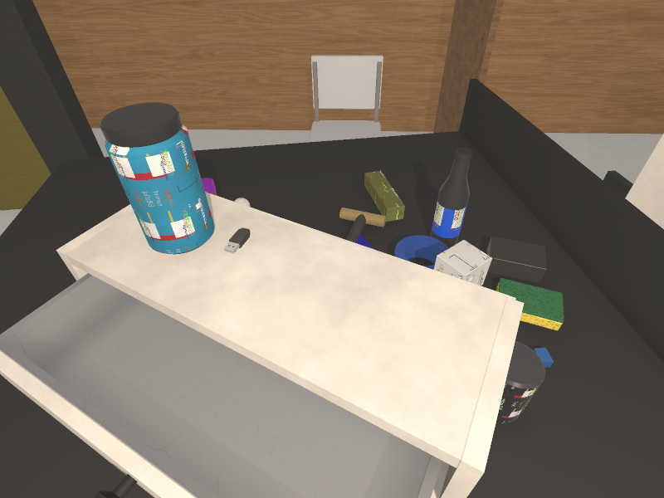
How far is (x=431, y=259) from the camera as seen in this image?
823 mm

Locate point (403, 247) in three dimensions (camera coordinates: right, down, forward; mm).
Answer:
(149, -3, 788)

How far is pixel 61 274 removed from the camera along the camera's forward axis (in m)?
0.816

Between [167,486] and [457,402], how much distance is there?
216 mm

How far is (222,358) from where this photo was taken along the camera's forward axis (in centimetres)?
42.2

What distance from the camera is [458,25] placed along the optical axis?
2157 millimetres

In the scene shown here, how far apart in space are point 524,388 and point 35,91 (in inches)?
75.92

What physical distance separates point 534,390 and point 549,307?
0.238m

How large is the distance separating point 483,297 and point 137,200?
344mm

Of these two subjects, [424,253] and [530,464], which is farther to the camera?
[424,253]

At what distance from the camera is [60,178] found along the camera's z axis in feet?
3.665

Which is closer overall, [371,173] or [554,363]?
[554,363]

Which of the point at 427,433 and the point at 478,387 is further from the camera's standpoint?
the point at 478,387

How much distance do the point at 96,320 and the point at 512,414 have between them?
56.9cm

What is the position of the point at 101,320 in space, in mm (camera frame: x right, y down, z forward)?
(-281, 88, 463)

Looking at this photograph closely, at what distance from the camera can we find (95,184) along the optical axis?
3.563 ft

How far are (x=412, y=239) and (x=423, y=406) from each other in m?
0.551

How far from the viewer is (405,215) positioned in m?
0.951

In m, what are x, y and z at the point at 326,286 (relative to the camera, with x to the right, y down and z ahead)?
(-0.005, 0.037, 0.377)

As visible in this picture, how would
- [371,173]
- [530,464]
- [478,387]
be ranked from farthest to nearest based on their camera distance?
[371,173]
[530,464]
[478,387]

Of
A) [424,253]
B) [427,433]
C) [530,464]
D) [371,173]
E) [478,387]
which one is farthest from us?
[371,173]

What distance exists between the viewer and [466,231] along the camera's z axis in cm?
90.1

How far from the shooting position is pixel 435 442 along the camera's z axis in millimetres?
265
